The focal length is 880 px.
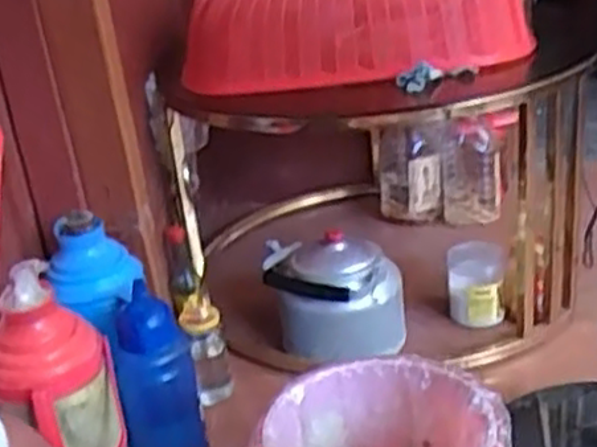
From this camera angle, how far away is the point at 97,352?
1061 millimetres

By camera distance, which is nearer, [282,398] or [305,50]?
[282,398]

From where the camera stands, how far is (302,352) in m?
1.43

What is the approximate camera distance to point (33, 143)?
4.075ft

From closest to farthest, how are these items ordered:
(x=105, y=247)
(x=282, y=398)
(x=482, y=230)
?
(x=282, y=398) → (x=105, y=247) → (x=482, y=230)

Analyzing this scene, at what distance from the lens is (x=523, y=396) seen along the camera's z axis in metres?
1.34

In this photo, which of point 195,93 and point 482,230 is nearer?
point 195,93

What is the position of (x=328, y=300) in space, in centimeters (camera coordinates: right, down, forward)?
(4.7, 11.9, 136.1)

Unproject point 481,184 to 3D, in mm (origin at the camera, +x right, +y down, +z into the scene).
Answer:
(369, -79, 1807)

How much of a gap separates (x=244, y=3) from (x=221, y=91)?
14.0cm

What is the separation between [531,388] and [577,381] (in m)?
0.07

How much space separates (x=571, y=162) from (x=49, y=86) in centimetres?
81.7

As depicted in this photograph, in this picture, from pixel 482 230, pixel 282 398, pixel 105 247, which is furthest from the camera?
pixel 482 230

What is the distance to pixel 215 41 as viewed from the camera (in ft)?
4.34

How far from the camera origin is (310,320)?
1407mm

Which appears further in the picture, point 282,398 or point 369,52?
point 369,52

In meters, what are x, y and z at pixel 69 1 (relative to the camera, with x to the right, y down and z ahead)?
(-0.312, -0.302, 1.193)

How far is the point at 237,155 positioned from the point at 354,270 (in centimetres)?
69.6

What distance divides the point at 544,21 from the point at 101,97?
78.4cm

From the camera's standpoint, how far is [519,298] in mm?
1458

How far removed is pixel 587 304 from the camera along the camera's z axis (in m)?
1.52

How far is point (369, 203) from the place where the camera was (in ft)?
6.36

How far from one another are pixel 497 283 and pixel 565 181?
19.8cm
